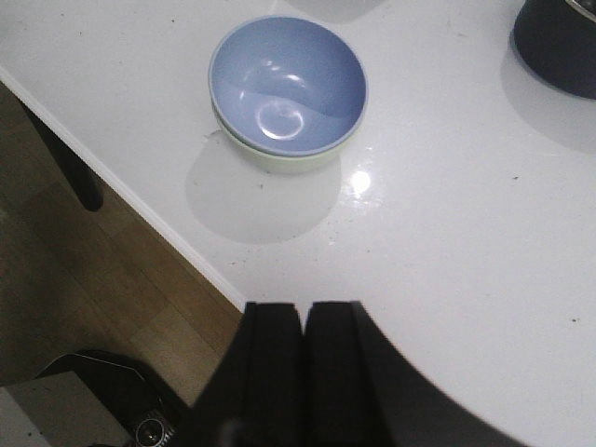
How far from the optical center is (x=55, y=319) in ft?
3.593

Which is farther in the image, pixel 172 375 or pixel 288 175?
pixel 172 375

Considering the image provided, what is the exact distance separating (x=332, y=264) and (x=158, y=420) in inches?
27.64

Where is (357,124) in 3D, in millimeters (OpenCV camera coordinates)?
(52, -73, 381)

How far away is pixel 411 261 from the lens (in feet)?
1.298

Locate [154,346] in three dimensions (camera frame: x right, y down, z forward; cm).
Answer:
(-33.0, 31.4, 108.0)

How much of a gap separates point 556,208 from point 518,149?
6.9 centimetres

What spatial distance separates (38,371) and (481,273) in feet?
3.358

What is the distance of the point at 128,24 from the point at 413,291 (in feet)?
1.342

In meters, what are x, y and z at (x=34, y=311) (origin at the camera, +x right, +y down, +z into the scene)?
(-0.619, 0.235, 1.101)

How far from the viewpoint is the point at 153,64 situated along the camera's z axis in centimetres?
48.1

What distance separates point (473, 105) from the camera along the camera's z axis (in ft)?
1.586

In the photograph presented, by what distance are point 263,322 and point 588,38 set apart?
1.574 feet

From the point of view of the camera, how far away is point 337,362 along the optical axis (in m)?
0.091

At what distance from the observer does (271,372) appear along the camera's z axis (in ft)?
0.289

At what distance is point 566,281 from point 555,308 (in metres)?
0.029

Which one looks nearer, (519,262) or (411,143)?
(519,262)

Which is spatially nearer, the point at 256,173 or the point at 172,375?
the point at 256,173

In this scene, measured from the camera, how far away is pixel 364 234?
40.5 cm

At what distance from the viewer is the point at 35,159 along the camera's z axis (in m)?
1.294

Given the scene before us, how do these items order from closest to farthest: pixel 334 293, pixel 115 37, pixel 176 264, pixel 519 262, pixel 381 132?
pixel 334 293, pixel 519 262, pixel 381 132, pixel 115 37, pixel 176 264

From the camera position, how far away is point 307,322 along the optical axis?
0.347 ft

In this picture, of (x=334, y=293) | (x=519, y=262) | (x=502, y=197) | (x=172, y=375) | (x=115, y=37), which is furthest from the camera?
(x=172, y=375)
